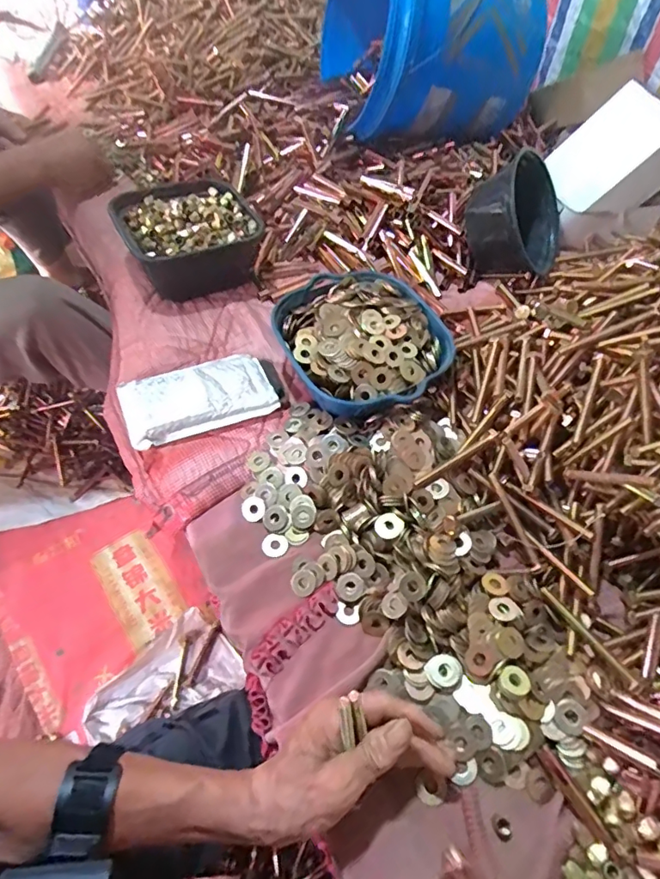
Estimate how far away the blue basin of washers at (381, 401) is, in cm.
59.1
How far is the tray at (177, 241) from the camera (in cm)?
68.3
